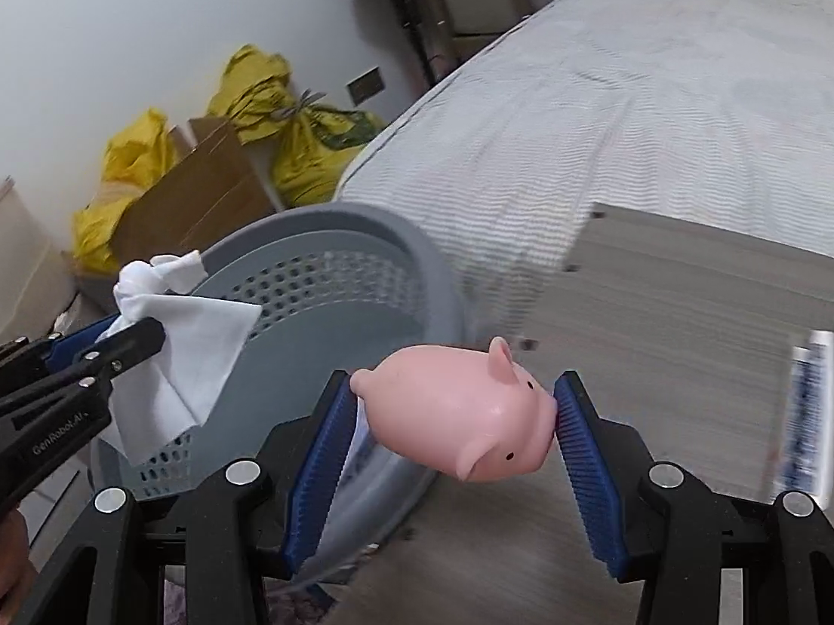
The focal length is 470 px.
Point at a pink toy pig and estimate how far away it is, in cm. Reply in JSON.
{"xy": [470, 415], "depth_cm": 10.0}
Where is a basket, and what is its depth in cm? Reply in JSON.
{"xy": [348, 283], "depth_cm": 36.0}
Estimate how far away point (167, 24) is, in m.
0.94
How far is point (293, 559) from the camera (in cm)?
6.0
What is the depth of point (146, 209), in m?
0.79
